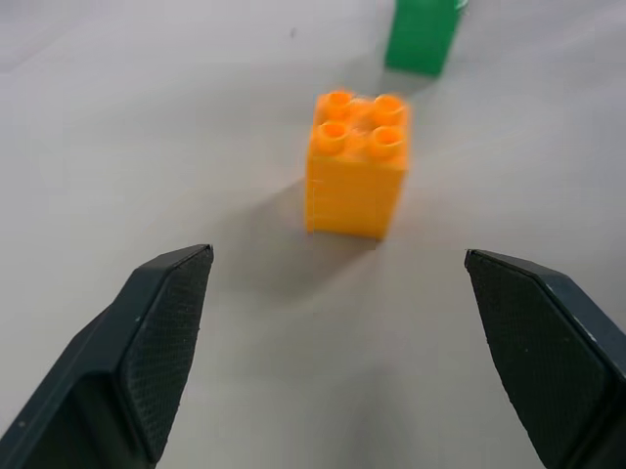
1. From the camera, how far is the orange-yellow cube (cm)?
approx. 11.7 cm
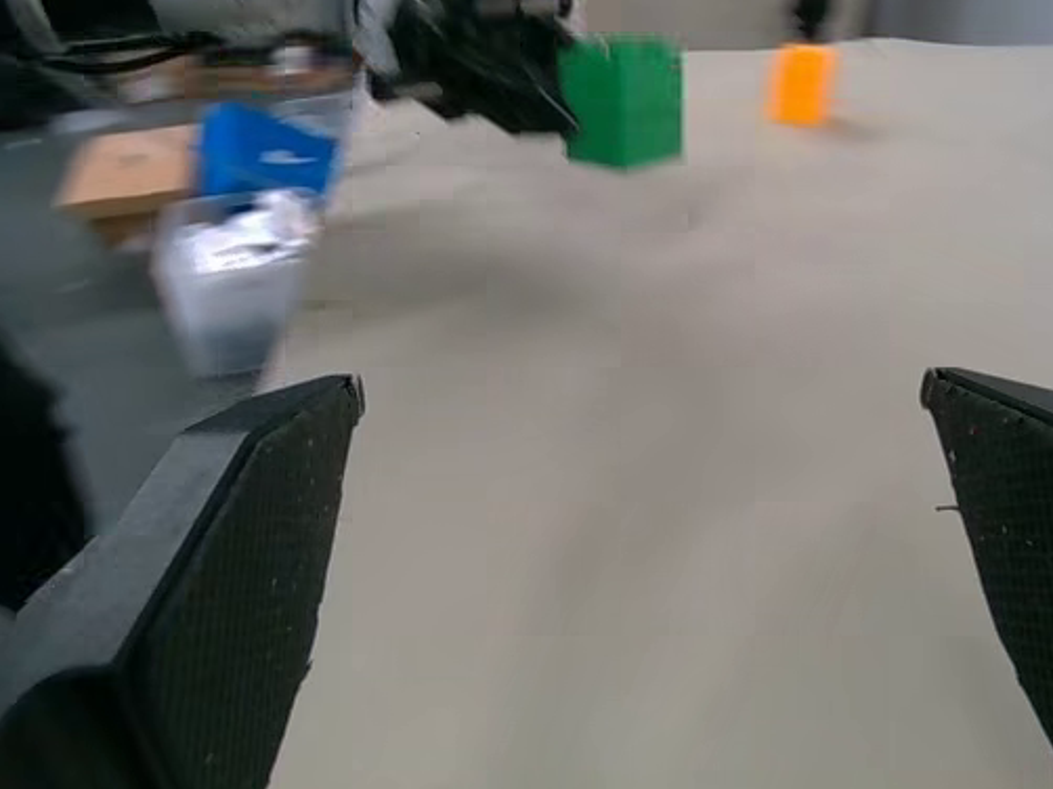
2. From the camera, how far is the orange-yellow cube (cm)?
approx. 50.3 cm
